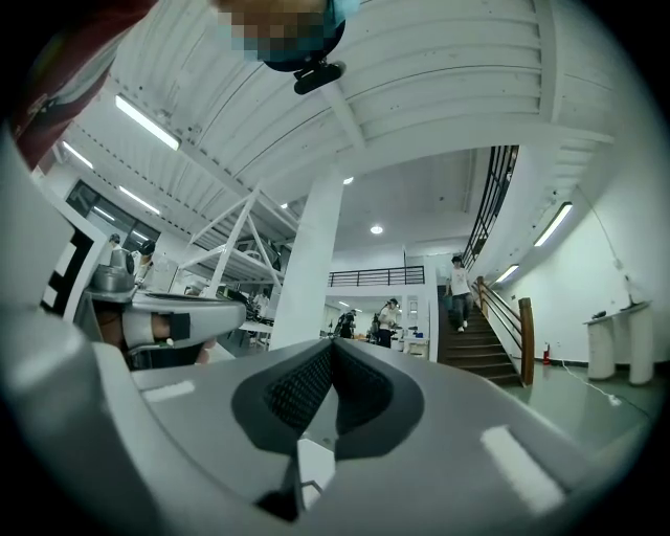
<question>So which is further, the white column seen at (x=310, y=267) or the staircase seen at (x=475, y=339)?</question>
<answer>staircase</answer>
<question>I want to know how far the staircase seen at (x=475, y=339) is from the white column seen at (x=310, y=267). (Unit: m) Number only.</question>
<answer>3.16</answer>
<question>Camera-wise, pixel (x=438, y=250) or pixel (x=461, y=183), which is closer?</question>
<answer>pixel (x=461, y=183)</answer>
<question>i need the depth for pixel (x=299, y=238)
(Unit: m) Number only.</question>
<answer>1.20</answer>
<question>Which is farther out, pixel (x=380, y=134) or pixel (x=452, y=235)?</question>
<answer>pixel (x=452, y=235)</answer>
